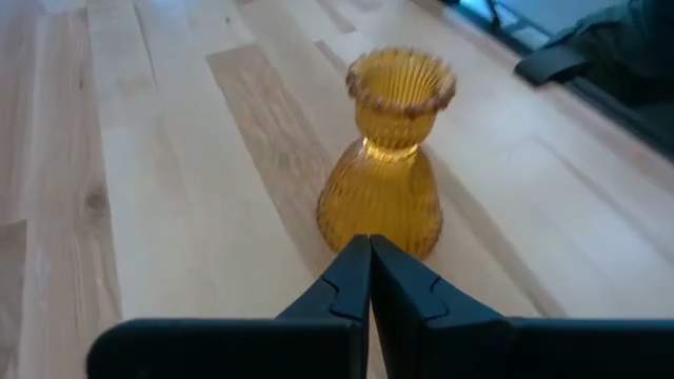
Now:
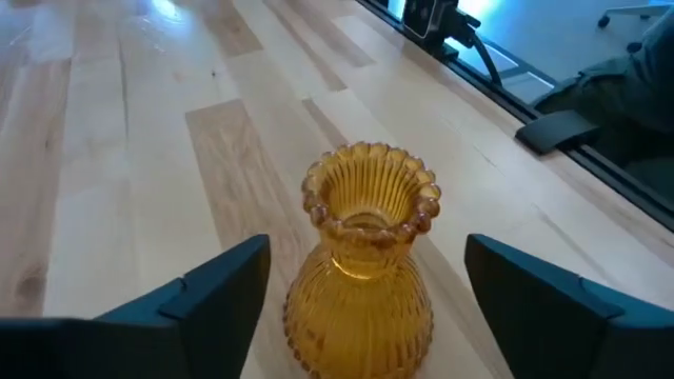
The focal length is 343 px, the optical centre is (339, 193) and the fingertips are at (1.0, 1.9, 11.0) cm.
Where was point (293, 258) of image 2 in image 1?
[319, 173]
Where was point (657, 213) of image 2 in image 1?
[647, 138]
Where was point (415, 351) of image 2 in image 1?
[429, 236]
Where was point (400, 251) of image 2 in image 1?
[423, 128]
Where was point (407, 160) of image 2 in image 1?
[428, 58]
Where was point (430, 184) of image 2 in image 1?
[447, 74]
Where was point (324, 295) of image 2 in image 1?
[359, 182]
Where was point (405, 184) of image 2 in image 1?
[427, 77]
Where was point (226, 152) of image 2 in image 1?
[250, 89]
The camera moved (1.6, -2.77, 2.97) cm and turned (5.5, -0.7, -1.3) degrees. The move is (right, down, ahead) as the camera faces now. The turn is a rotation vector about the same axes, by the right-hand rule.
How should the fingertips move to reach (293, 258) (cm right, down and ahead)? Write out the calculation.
Match in image 1: (319, 173)
Lens distortion: small
With the camera's turn undone = (319, 173) rotated by (-5.5, 0.7, 1.3) degrees = (323, 206)
Shift in y = 206 − 258 = -52 px
Pixels from centre = 206 − 193 = 13 px
Depth = (focal length × move down − pixels from centre × move ahead) ÷ shift = (343 × (-2.77) − 13 × 2.97) ÷ (-52) = (-950.11 − 38.61) ÷ (-52) = -988.72 ÷ (-52) = 19.0 cm
Right of the camera = (x − centre x) × depth ÷ focal length = (293 − 339) × 19.0 ÷ 343 = -2.5 cm
Down from the camera = (y − centre y) × depth ÷ focal length = (258 − 193) × 19.0 ÷ 343 = 3.6 cm
Offset = (right, down, depth) − fingertips = (-2.5, 3.6, 19.0) − (1.0, 1.9, 11.0) = (-3.5, 1.7, 8.0) cm
Between the fingers? no
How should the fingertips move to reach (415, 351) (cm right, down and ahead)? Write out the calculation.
Match in image 1: (429, 236)
Lens distortion: small
With the camera's turn undone = (429, 236) rotated by (-5.5, 0.7, 1.3) degrees = (434, 272)
Shift in y = 272 − 351 = -79 px
Pixels from centre = 272 − 193 = 79 px
Depth = (focal length × move down − pixels from centre × move ahead) ÷ shift = (343 × (-2.77) − 79 × 2.97) ÷ (-79) = (-950.11 − 234.63) ÷ (-79) = -1184.74 ÷ (-79) = 15.0 cm
Right of the camera = (x − centre x) × depth ÷ focal length = (415 − 339) × 15.0 ÷ 343 = 3.3 cm
Down from the camera = (y − centre y) × depth ÷ focal length = (351 − 193) × 15.0 ÷ 343 = 6.9 cm
Offset = (right, down, depth) − fingertips = (3.3, 6.9, 15.0) − (1.0, 1.9, 11.0) = (2.3, 5.0, 4.0) cm
Between the fingers? no
